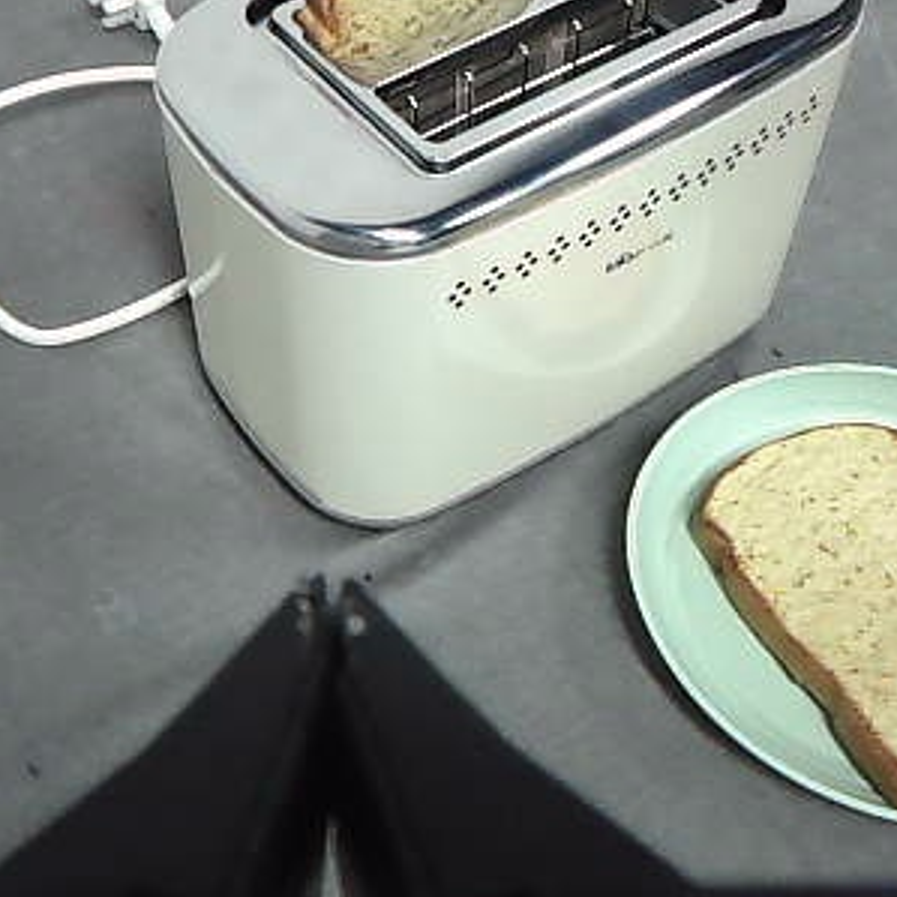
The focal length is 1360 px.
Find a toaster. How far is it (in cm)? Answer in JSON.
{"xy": [463, 256], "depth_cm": 43.3}
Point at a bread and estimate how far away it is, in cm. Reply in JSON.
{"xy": [889, 580], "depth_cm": 50.8}
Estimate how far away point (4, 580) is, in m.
0.552
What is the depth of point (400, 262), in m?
0.424
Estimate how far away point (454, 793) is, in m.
0.089
